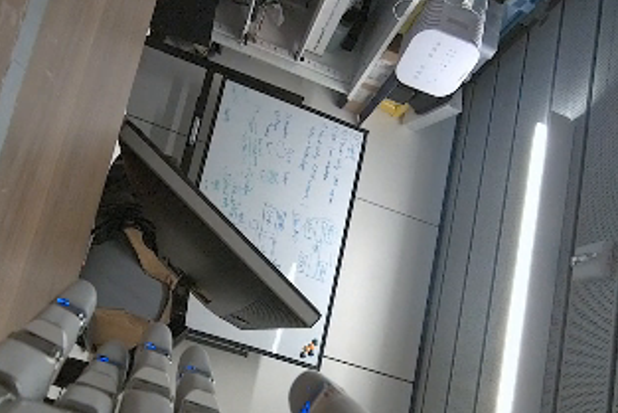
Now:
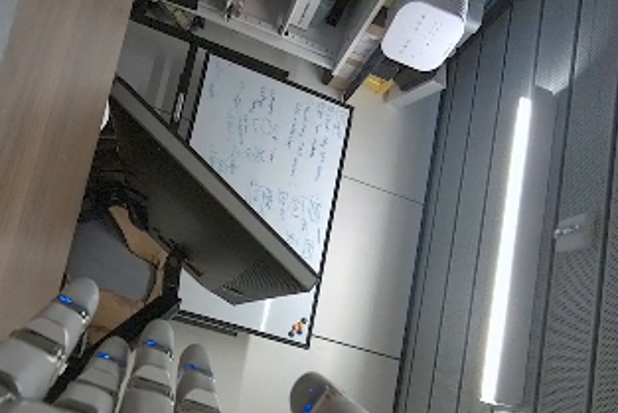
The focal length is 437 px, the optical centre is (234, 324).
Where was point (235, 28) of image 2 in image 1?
[252, 54]
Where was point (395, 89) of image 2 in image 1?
[411, 113]
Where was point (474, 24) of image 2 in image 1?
[490, 50]
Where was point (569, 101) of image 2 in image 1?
[587, 127]
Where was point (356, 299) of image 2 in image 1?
[369, 321]
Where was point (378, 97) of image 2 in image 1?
[393, 120]
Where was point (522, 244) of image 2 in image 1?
[537, 270]
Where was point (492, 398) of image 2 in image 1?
out of view
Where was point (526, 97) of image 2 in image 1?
[542, 123]
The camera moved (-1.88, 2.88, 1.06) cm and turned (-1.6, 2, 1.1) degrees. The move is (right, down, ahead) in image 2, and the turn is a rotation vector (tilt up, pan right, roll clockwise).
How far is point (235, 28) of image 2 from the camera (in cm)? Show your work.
Match in image 1: (252, 54)
Lens distortion: small, but non-square pixels can throw off triangulation
Depth by eye ≈ 220.0 cm
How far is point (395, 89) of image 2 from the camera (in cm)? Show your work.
Match in image 1: (411, 113)
Lens distortion: small, but non-square pixels can throw off triangulation
Depth by eye ≈ 253.4 cm
